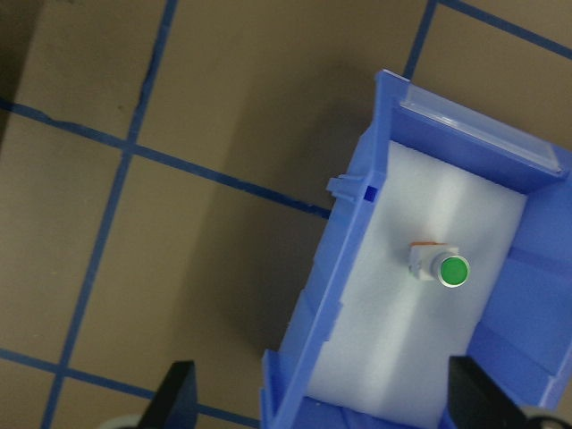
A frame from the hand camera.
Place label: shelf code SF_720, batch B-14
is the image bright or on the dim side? on the dim side
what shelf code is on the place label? SF_720
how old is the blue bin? can't tell from the photo
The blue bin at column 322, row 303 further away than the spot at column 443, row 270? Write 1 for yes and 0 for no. 0
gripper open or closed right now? open
